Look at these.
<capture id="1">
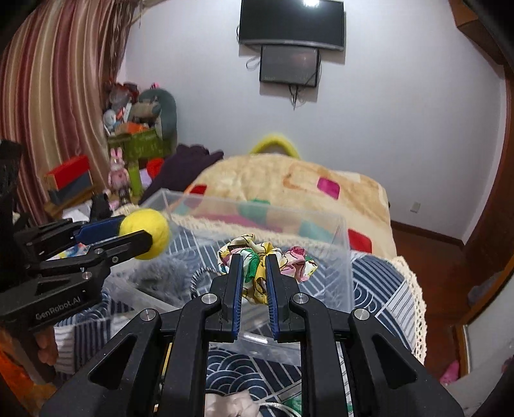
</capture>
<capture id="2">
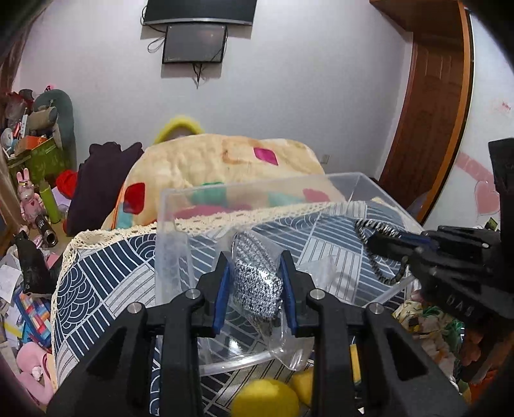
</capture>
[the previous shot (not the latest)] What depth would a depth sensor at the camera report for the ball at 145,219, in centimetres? Looks like 15.2 cm.
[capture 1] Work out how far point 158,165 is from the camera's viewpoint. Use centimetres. About 103.0 cm.
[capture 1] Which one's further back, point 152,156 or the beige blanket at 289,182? My answer is point 152,156.
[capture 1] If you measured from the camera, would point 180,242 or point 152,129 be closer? Point 180,242 is the nearer one.
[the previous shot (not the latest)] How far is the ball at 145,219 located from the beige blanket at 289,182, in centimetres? It's about 55.0 cm.
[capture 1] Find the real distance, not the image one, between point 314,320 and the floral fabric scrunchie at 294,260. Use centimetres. Roughly 7.9 cm in a straight line.
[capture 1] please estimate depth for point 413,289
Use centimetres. Around 18.6 cm.
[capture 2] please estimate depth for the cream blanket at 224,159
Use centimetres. The cream blanket at 224,159 sits about 60.5 cm away.
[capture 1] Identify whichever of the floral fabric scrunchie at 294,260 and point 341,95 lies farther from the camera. Point 341,95 is the farther one.
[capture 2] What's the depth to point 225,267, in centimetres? Its depth is about 10.0 cm.
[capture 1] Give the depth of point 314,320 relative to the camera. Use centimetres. 6.1 cm.
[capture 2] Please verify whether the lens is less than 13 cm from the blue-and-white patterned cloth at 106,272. nope
